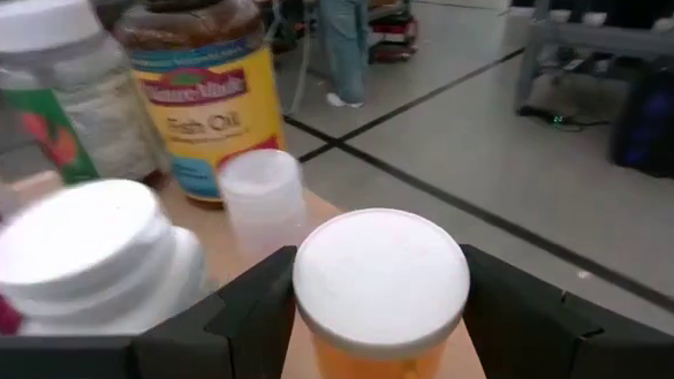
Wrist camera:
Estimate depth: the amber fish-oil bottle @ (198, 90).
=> 0.177 meters
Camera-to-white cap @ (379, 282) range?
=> 0.087 meters
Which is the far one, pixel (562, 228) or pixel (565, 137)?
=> Pixel (565, 137)
